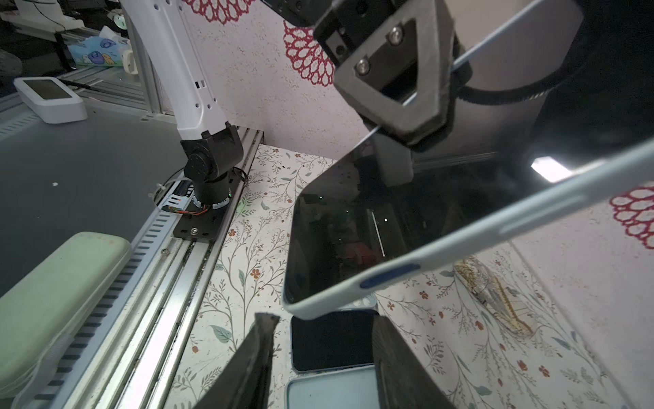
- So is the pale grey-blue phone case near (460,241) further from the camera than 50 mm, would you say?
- Yes.
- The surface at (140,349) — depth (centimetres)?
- 28.2 cm.
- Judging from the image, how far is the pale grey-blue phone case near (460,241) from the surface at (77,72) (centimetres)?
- 107.8 cm.
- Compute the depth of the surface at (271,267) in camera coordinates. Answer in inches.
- 15.6 in.
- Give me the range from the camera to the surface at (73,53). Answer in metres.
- 0.723 m.
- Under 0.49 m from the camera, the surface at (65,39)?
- No.
